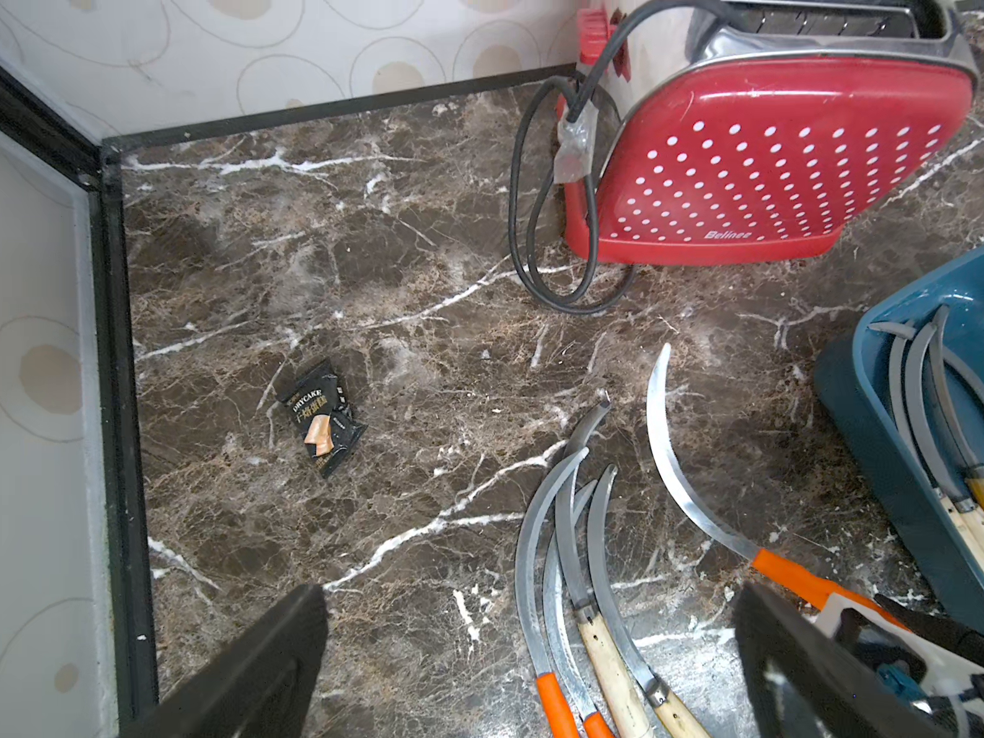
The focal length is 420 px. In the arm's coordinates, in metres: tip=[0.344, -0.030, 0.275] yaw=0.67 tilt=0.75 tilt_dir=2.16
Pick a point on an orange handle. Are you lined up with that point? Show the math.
Orange handle: at (782, 571)
Spot straight below the gripper: (509, 525)
Error right in the image ~ 0.201 m
Error up in the image ~ -0.028 m
Image right, in the arm's axes = (cos(yaw), sin(yaw)) = (cos(0.67), sin(0.67)) = (0.784, 0.621)
Image up, in the arm's axes = (-sin(yaw), cos(yaw)) = (-0.621, 0.784)
Move = error right * image right + error up * image up = 0.201 * (0.784, 0.621) + (-0.028) * (-0.621, 0.784) = (0.175, 0.103) m
Goal = tip + move = (0.344, -0.030) + (0.175, 0.103) = (0.519, 0.073) m
Length of the move = sqrt(0.175**2 + 0.103**2) = 0.203 m
Lined up (within 0.02 m)? 0.203 >= 0.02, so no
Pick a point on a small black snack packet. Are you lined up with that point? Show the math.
Small black snack packet: at (320, 406)
Spot straight below the gripper: (509, 525)
Error right in the image ~ -0.155 m
Error up in the image ~ 0.090 m
Image right, in the arm's axes = (cos(yaw), sin(yaw)) = (cos(0.67), sin(0.67)) = (0.784, 0.621)
Image up, in the arm's axes = (-sin(yaw), cos(yaw)) = (-0.621, 0.784)
Move = error right * image right + error up * image up = -0.155 * (0.784, 0.621) + 0.090 * (-0.621, 0.784) = (-0.177, -0.026) m
Goal = tip + move = (0.344, -0.030) + (-0.177, -0.026) = (0.167, -0.056) m
Length of the move = sqrt((-0.177)**2 + (-0.026)**2) = 0.179 m
Lined up (within 0.02 m)? 0.179 >= 0.02, so no
